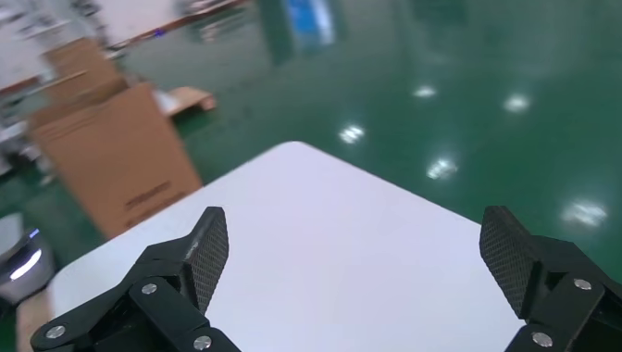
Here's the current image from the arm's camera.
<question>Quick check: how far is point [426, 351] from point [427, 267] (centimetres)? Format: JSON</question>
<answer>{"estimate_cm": 12.3}</answer>
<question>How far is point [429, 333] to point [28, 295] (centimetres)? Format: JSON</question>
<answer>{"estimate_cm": 201.8}</answer>
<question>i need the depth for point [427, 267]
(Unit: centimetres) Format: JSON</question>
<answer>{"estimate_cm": 54.2}</answer>
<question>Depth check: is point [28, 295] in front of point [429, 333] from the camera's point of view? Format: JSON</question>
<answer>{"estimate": false}</answer>
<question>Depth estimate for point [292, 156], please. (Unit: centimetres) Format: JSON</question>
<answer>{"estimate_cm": 90.0}</answer>
